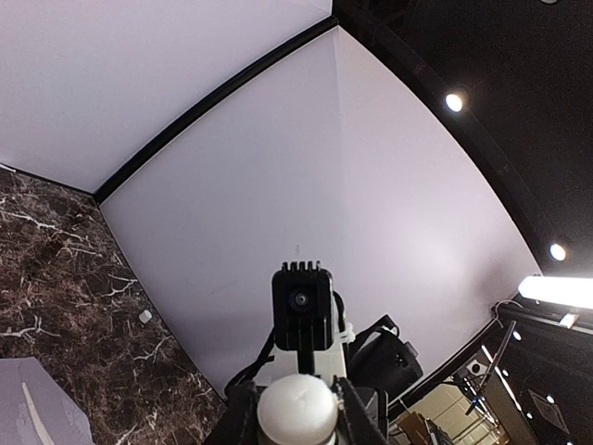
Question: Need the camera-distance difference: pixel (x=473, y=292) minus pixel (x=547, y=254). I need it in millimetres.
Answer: -1407 mm

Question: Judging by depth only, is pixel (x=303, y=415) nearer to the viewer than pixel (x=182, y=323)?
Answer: yes

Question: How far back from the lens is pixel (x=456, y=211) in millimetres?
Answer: 783 mm

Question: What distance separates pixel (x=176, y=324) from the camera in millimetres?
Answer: 820 mm

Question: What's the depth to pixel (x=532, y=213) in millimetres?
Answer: 2172 mm

